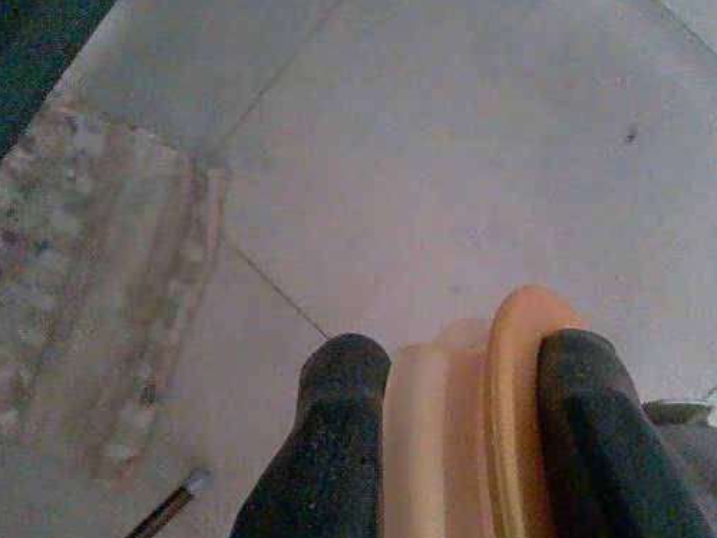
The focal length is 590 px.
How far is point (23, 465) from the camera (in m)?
0.685
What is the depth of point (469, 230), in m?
0.624
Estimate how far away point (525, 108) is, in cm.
60.1
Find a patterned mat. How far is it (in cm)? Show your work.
Location: (63, 283)
Endpoints: (16, 442), (129, 125)
Span in the image = sqrt((129 - 16)**2 + (442 - 125)**2) = 337 px
Actual span ~ 38.8 cm
Depth = focal length * actual span / span in the image = 590 * 38.8 / 337 = 67.9 cm
